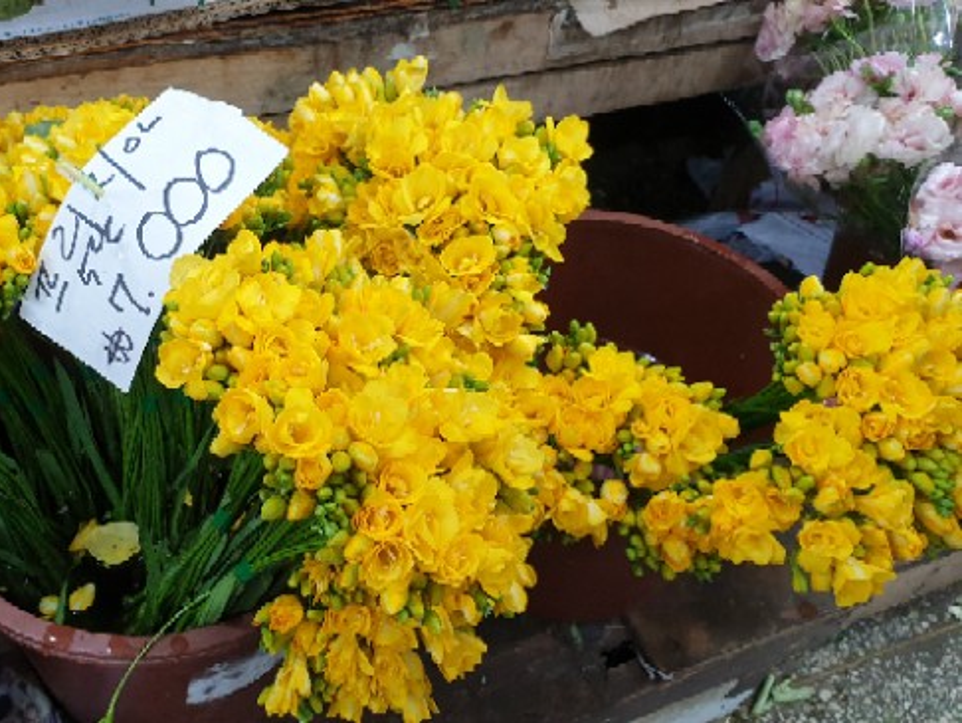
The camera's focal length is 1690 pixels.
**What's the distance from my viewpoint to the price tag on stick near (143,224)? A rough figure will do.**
about 95 cm

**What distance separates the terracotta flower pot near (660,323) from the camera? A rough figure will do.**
about 138 cm

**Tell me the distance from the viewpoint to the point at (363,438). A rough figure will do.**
about 87 cm

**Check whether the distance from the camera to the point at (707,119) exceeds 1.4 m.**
yes

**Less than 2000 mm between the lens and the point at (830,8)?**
yes

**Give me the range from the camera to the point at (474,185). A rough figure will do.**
about 98 cm

